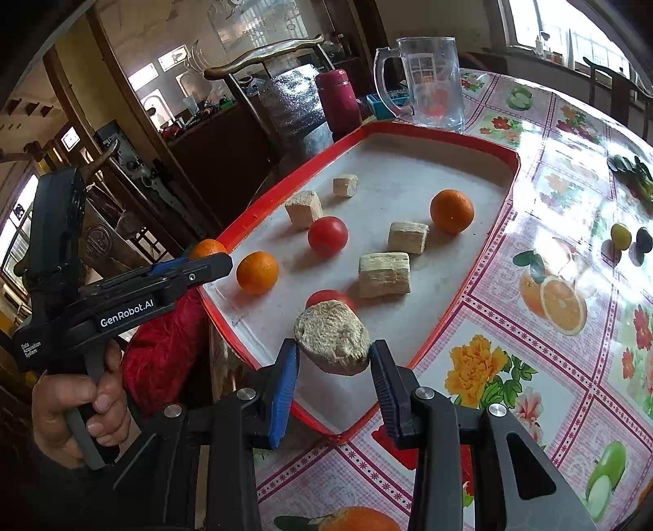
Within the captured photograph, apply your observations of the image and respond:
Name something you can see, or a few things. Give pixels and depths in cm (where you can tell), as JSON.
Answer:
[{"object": "tomato", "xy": [327, 296]}, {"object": "loose orange", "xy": [257, 273], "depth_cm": 18.5}]

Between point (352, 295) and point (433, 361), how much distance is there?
2.87 inches

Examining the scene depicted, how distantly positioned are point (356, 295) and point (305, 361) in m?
0.06

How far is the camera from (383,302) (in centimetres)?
16.9

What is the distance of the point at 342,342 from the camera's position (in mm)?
109

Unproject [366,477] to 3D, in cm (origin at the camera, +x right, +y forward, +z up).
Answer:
(1.9, 10.8, -11.0)

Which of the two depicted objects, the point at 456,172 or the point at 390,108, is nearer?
the point at 456,172

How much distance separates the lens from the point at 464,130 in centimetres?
28.7

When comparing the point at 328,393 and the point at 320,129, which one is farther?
the point at 320,129

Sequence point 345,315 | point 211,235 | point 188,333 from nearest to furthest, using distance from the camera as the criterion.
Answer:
point 345,315
point 188,333
point 211,235

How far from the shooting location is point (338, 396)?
141 millimetres

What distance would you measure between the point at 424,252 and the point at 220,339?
0.606ft

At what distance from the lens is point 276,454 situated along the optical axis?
0.420 ft

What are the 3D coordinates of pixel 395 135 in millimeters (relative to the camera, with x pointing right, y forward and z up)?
(82, 283, 191)

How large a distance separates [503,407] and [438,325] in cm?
6.0

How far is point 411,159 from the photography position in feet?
0.85

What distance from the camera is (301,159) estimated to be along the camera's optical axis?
16.45 inches

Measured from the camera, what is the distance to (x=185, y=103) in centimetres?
85.8
